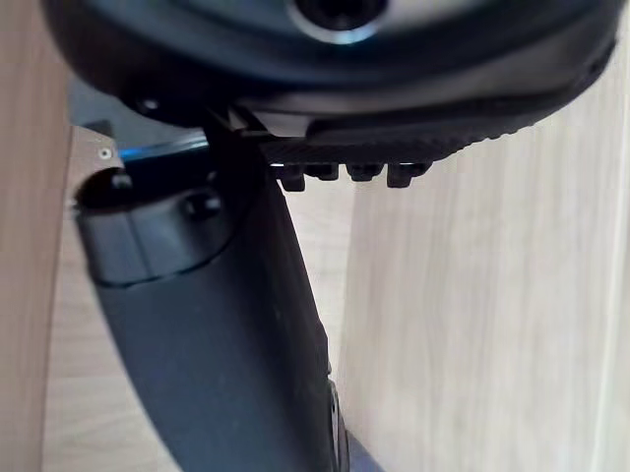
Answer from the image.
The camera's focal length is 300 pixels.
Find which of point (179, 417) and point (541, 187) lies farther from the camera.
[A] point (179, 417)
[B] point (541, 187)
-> B
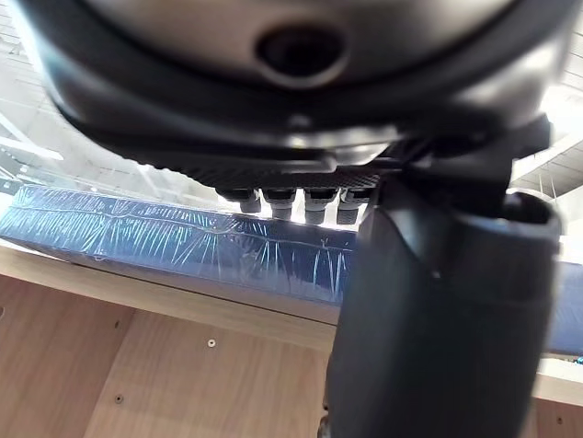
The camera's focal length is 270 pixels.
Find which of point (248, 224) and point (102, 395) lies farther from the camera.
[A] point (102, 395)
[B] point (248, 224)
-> A
